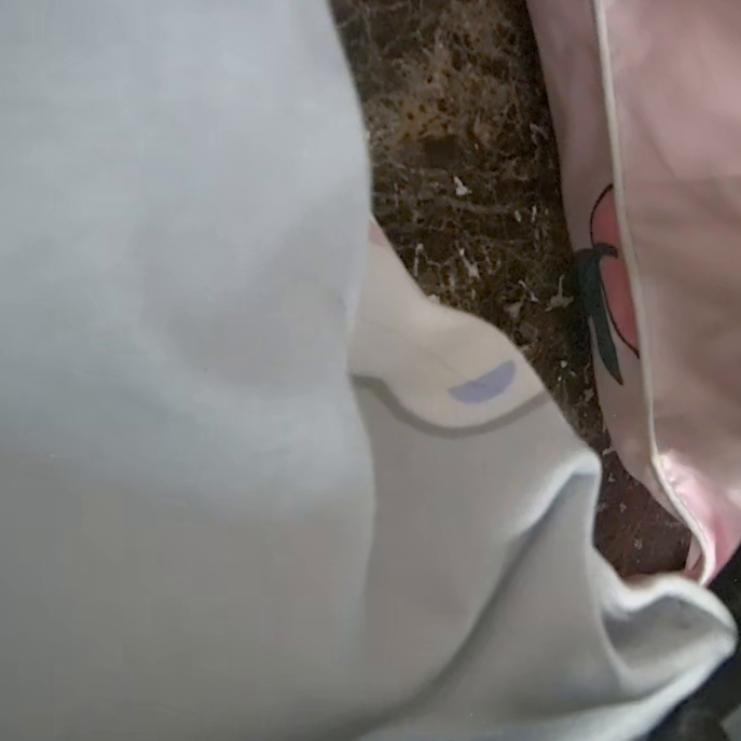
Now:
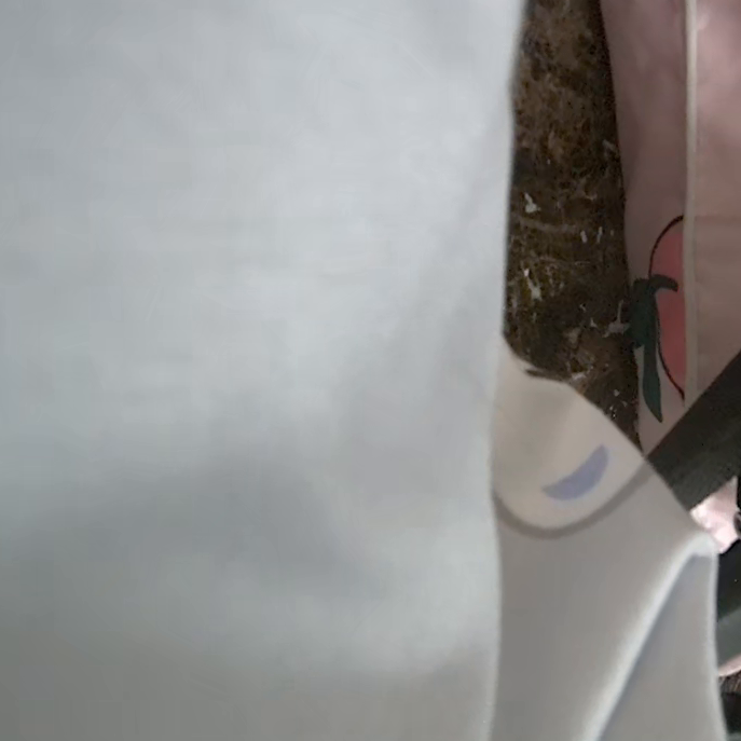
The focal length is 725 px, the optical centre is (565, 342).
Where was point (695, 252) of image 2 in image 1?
[629, 219]
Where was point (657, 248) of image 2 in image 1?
[594, 218]
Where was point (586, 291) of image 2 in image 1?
[524, 268]
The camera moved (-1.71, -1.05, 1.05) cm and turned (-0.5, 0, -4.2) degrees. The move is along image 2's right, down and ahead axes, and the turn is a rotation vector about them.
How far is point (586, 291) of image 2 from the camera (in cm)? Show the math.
Match in image 1: (524, 268)
Lens distortion: small
Without the rotation = (524, 268) rotated by (0.5, 0, 4.2) degrees = (530, 259)
Parallax in x = 530 − 586 = -56 px
Pixels from centre = 530 − 565 = -35 px
Depth = (focal length × move right − pixels from centre × move ahead) / parallax = (725 × (-1.71) − (-35) × 1.05) / (-56) = (-1239.75 − (-36.75)) / (-56) = -1203 / (-56) = 21.5 cm
